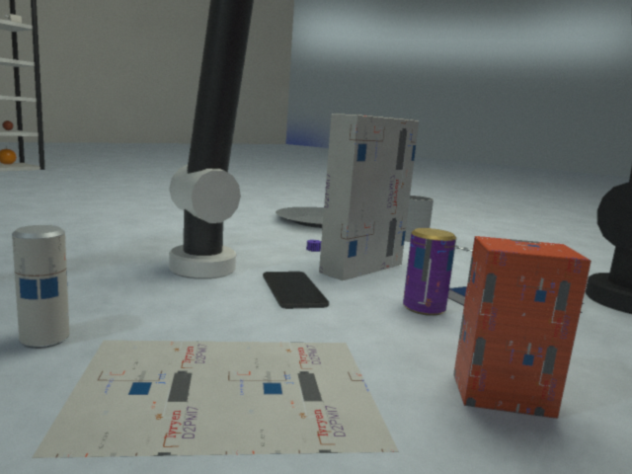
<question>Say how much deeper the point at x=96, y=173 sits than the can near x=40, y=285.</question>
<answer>1.57 meters</answer>
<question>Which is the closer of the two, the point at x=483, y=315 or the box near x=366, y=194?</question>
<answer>the point at x=483, y=315</answer>
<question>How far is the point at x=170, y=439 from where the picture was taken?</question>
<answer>0.41 meters</answer>
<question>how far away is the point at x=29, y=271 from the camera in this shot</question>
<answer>0.51 meters</answer>
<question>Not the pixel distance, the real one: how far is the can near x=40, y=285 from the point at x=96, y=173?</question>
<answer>1.74 meters</answer>
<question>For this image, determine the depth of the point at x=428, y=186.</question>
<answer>2.52 meters</answer>
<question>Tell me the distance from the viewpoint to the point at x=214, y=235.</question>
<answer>0.83 meters</answer>
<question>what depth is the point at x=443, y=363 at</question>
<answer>0.59 meters</answer>
